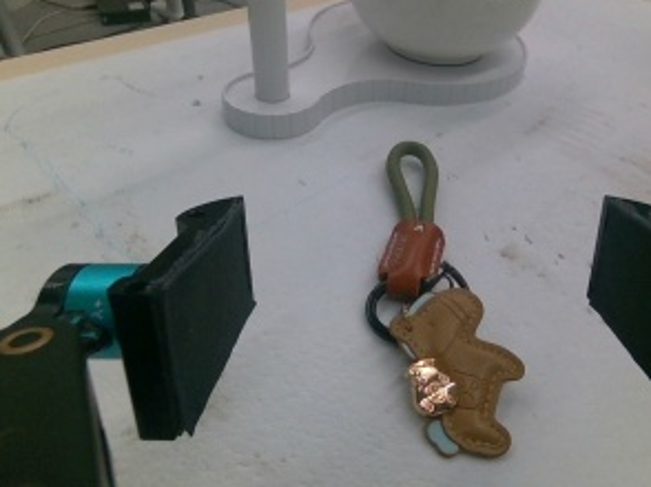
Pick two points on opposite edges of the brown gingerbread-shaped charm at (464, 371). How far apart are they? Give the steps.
Real size ≈ 5.7 cm
Opposite edges: (438, 293), (494, 457)
Apparent size = √((494 - 438)² + (457 - 293)²) = 173 px
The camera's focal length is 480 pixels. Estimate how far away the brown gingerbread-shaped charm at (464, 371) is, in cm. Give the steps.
Distance = focal length · real size / apparent size = 480 · 5.7 / 173 = 15.8 cm
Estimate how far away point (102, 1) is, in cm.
190.3
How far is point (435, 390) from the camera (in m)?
0.16
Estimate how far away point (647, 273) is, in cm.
8.8
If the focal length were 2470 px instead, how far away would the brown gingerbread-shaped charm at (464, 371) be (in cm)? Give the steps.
Distance = focal length · real size / apparent size = 2470 · 5.7 / 173 = 81.4 cm
